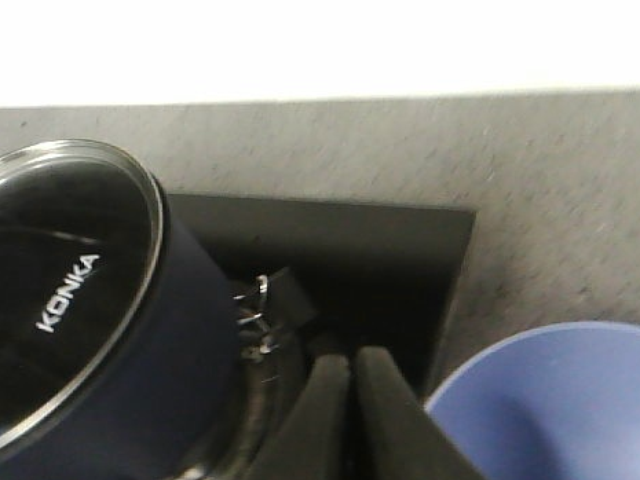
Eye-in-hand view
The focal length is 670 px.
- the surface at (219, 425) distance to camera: 365 millimeters
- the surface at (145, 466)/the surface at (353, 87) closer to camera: The surface at (145, 466)
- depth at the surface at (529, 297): 376 millimeters
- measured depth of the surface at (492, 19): 450 millimeters
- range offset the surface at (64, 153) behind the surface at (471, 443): 53 millimeters
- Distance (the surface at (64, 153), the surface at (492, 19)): 286 millimeters
